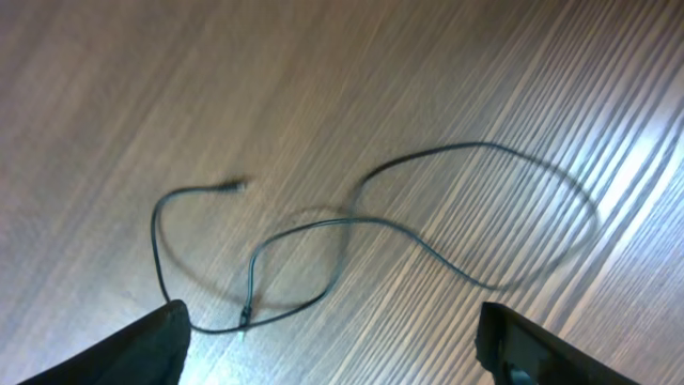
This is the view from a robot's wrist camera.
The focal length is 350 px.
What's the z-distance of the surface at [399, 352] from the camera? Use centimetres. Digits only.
29.9
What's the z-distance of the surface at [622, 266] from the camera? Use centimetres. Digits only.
28.7
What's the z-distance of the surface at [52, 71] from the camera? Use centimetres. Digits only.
30.9
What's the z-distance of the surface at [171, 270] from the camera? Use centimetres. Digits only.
30.8
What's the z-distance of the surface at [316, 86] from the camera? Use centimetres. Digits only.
29.5
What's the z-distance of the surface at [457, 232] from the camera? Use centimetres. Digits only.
29.3
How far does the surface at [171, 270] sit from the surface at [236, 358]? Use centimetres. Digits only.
9.8
